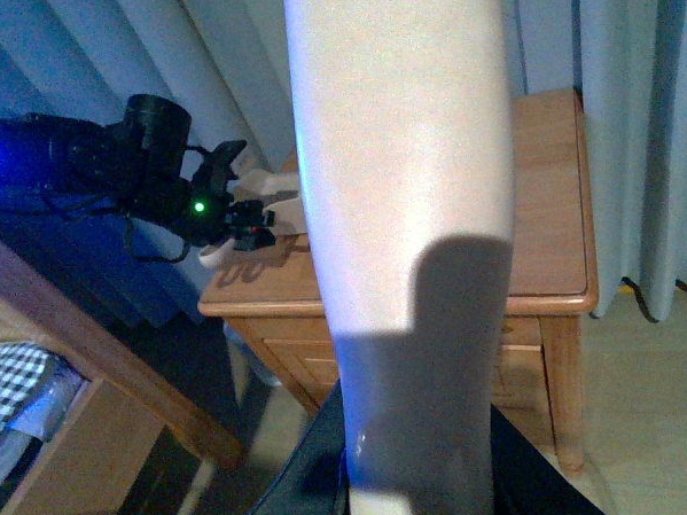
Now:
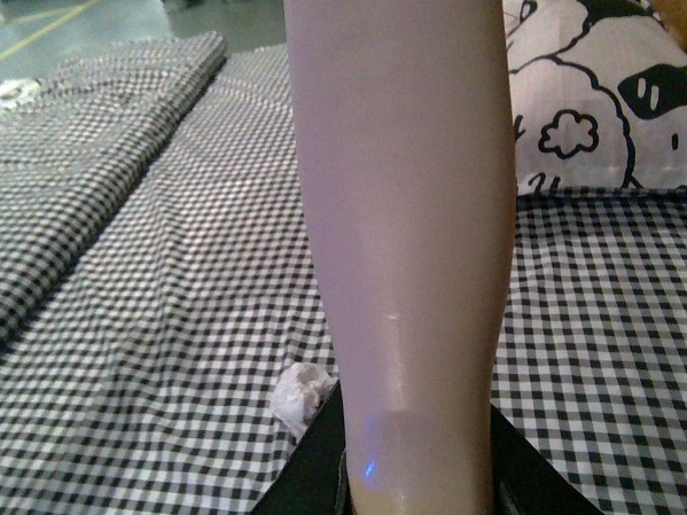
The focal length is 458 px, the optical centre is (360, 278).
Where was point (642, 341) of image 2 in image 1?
out of view
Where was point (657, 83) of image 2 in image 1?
out of view
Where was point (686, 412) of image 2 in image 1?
out of view
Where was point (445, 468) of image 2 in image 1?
moved
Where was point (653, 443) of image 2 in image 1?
out of view
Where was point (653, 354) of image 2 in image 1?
out of view
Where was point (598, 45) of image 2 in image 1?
out of view
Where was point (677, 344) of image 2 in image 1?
out of view
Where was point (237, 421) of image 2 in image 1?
hidden
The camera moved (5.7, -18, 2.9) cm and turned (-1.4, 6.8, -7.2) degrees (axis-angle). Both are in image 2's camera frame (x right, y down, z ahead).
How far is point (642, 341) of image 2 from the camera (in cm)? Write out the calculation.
In image 1: out of view, so can't triangulate
Depth by eye ≈ 48.5 cm
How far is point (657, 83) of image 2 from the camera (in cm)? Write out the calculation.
In image 1: out of view, so can't triangulate
Depth by eye ≈ 55.7 cm
